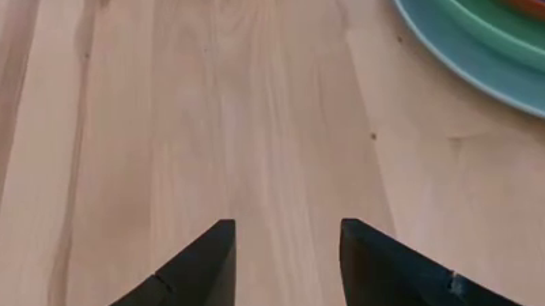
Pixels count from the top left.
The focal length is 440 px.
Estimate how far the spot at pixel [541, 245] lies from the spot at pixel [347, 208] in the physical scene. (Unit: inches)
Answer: 4.2
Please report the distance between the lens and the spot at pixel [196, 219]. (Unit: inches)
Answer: 10.1
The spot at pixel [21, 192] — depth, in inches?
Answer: 10.3
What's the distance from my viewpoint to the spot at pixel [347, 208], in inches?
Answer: 10.2
